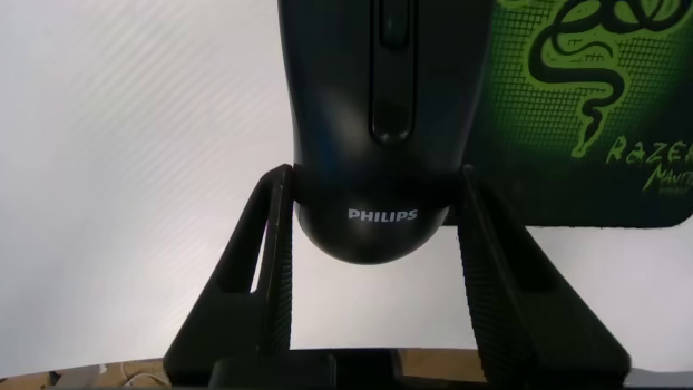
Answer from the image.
The glossy black mouse located at [377, 116] and the green emblem located at [596, 105]: distance (metres)? Roughly is fine. Number only.
=> 0.20
Pixel [10, 341] and pixel [179, 350]: distance (metres)? Roughly is fine. Number only.
=> 0.27
Pixel [679, 106] and pixel [491, 246]: distance (metres)? Roughly is fine. Number only.
=> 0.24
Pixel [129, 231] and pixel [389, 207]: distance (metres)? Roughly is fine. Number only.
=> 0.19
